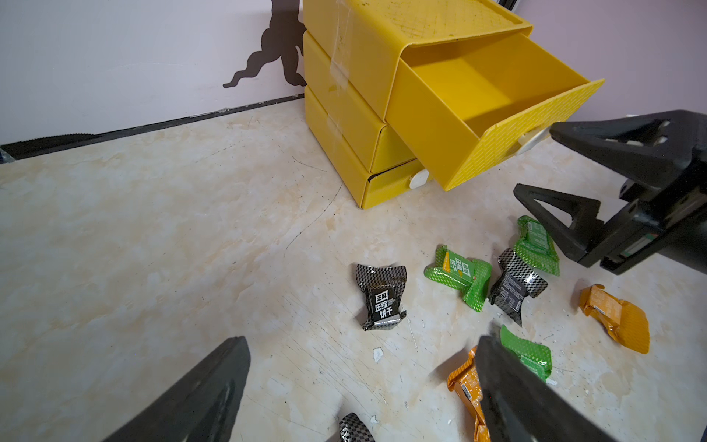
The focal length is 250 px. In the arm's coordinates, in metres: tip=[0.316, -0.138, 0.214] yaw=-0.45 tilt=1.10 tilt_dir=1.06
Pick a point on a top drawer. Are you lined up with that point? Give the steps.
Top drawer: at (425, 130)
Spot straight below the gripper: (332, 384)
Error right in the image ≈ 0.060 m
Error up in the image ≈ 0.159 m
Image right, in the arm's axes = (cos(yaw), sin(yaw)) = (cos(-0.45), sin(-0.45)) = (0.900, -0.435)
Image up, in the arm's axes = (-sin(yaw), cos(yaw)) = (0.435, 0.900)
Move = error right × image right + error up × image up = 0.060 × (0.900, -0.435) + 0.159 × (0.435, 0.900) = (0.123, 0.117) m
Goal = tip + move = (0.316, -0.138) + (0.123, 0.117) = (0.439, -0.021) m
Distance to move = √(0.123² + 0.117²) = 0.170 m
Lined up (within 0.02 m)? 0.170 ≥ 0.02, so no
